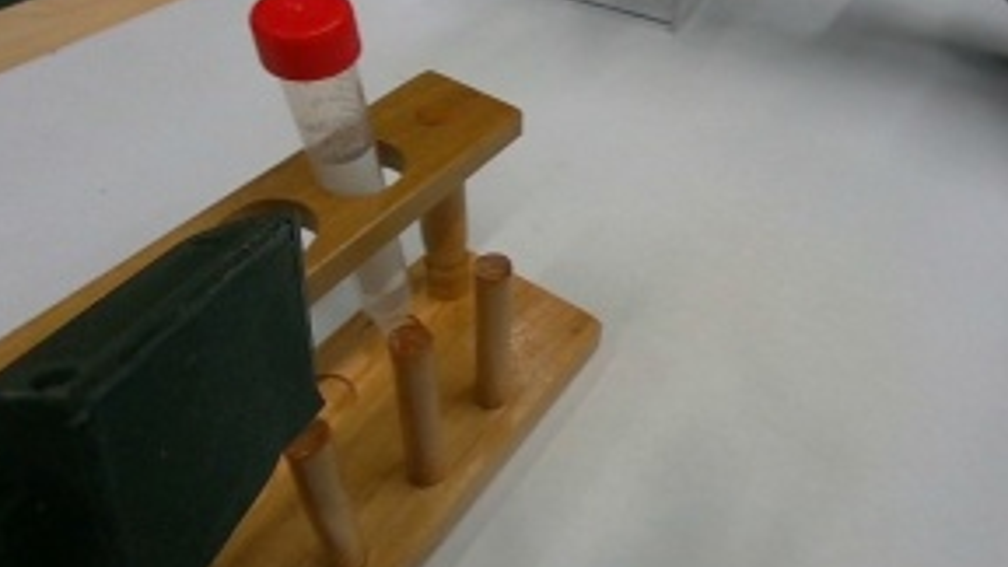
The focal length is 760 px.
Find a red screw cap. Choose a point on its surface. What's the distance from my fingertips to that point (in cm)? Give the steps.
Where the fingertips would meet: at (666, 265), depth ≈ 11.4 cm
Red screw cap: at (306, 29), depth ≈ 15.1 cm
Forward = object depth - fingertip depth = 15.1 - 11.4 = 3.7 cm
Right of the fingertips ≈ -6.9 cm
Down from the fingertips ≈ -4.4 cm
Straight-line distance = √(forward² + right² + down²) = √(3.7² + (-6.9)² + (-4.4)²) = 9.0 cm
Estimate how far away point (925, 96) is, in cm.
39.9
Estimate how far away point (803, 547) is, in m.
0.215
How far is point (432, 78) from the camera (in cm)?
22.3
